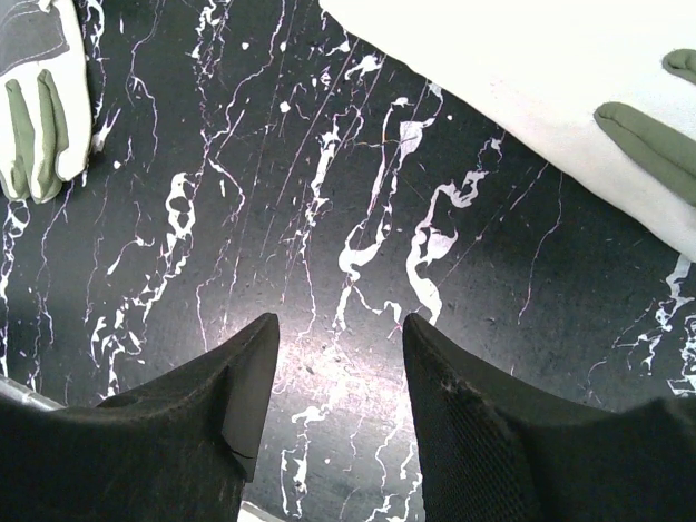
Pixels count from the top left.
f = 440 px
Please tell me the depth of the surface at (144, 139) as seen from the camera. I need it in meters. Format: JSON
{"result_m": 0.301}
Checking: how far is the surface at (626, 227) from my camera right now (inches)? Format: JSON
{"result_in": 8.3}
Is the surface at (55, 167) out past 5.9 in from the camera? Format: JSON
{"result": true}
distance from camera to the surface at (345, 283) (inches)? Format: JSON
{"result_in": 10.2}
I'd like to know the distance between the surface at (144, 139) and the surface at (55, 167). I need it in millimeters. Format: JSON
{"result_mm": 73}
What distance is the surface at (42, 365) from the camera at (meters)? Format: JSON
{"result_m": 0.346}
